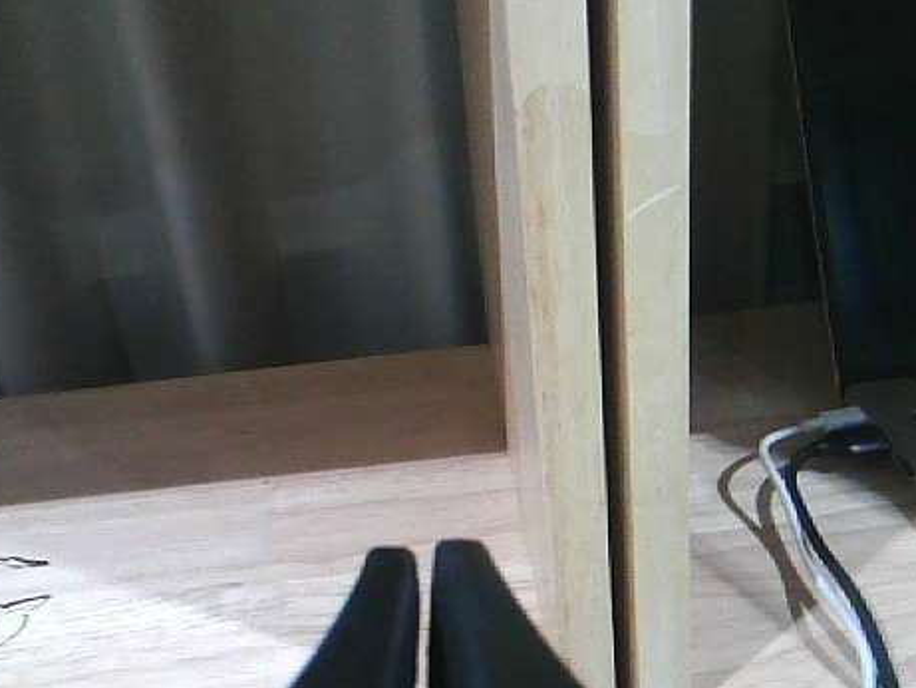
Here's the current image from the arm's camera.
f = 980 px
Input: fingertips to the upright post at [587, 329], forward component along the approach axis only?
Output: around 13.8 cm
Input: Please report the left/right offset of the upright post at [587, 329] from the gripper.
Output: 4.5 cm to the right
